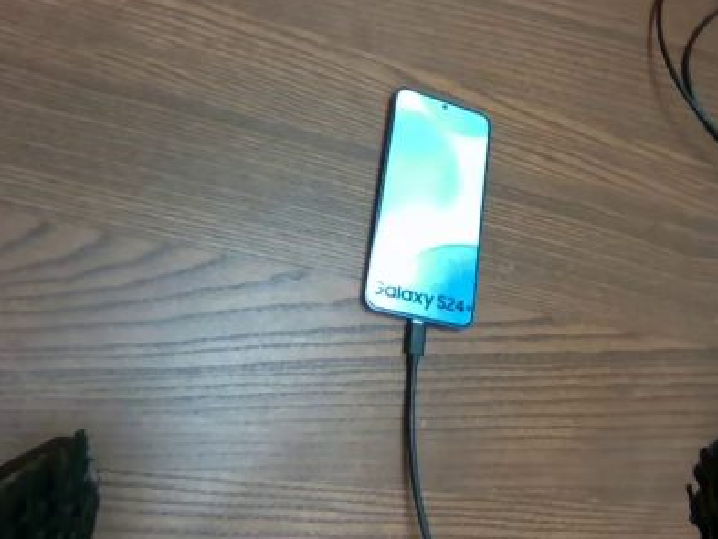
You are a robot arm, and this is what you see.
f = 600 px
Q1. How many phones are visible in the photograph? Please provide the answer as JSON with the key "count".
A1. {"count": 1}

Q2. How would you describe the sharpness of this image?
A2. The image is somewhat soft and lacks fine detail.

Q3. So how far away from us is the phone at pixel (430, 207) in this picture? Use a full sentence.
A3. From the lens, the phone at pixel (430, 207) is about 39.1 cm away.

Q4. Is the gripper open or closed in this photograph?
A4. The gripper is open.

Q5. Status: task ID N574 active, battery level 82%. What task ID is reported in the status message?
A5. The reported task ID is N574.

